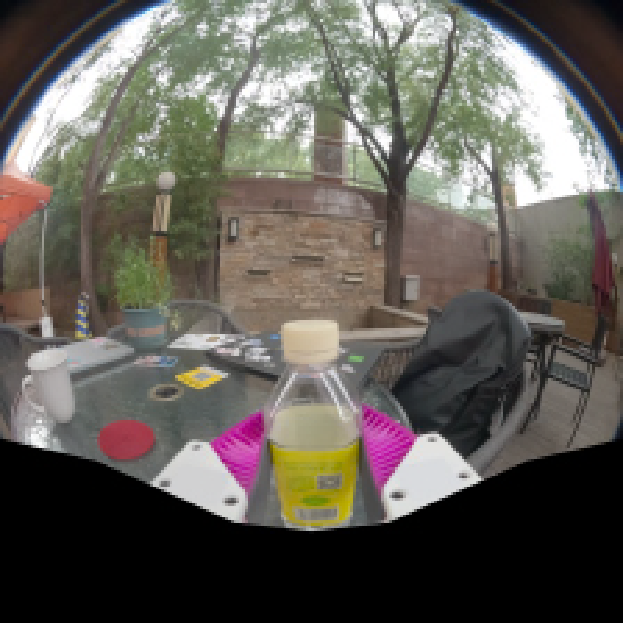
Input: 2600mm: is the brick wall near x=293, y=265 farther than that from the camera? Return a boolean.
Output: true
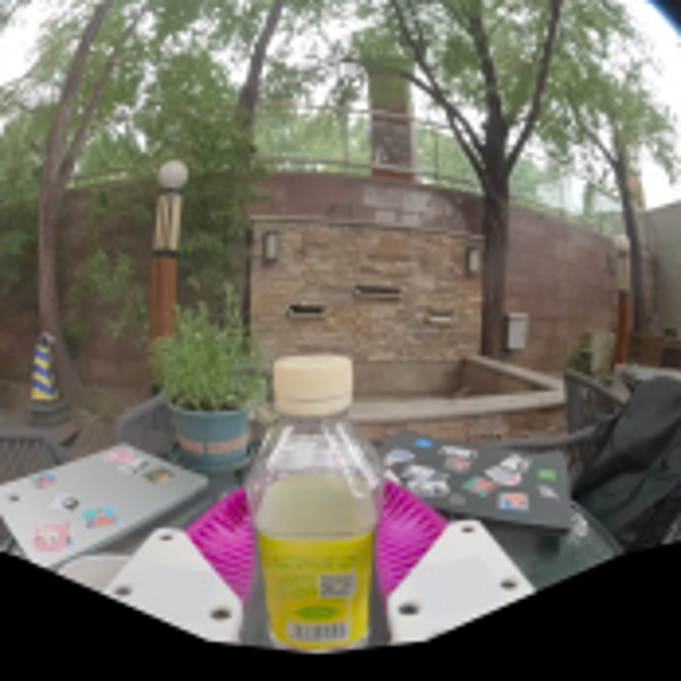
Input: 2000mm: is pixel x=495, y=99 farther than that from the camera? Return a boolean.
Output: true
